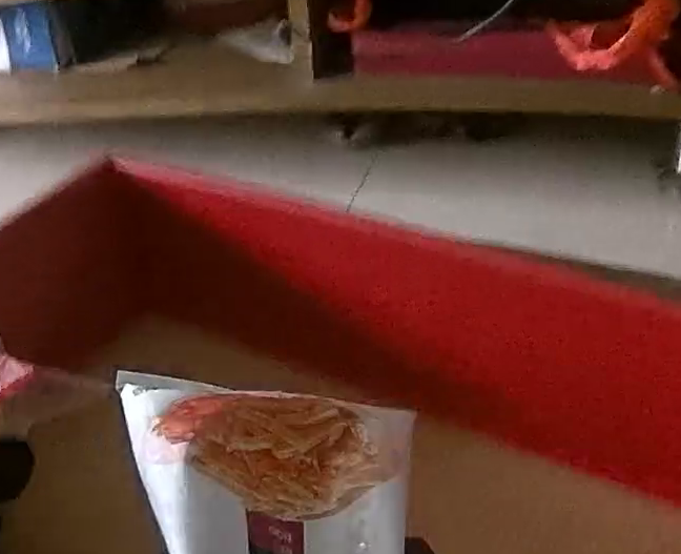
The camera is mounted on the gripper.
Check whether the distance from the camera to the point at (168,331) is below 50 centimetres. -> Yes
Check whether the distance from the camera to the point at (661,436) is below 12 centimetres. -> No
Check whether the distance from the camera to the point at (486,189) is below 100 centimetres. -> Yes
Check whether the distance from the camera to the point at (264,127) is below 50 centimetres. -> No
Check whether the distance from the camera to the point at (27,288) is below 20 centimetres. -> No
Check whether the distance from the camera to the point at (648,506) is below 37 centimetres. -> Yes
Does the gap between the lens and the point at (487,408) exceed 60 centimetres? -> No
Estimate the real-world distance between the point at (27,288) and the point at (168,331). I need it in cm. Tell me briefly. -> Estimated: 6.5 centimetres.
